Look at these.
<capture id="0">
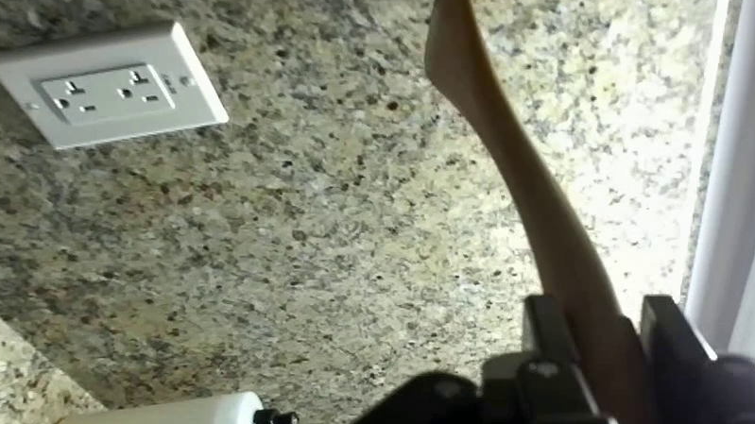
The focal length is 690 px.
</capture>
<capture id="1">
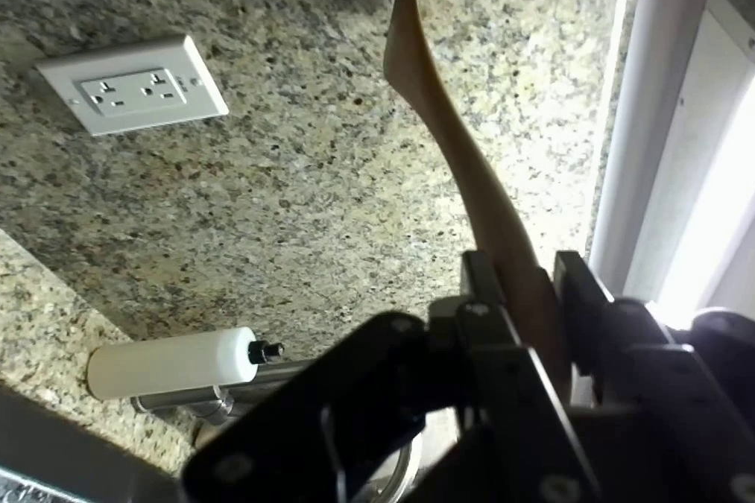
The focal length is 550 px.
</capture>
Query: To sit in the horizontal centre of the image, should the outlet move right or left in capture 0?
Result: right
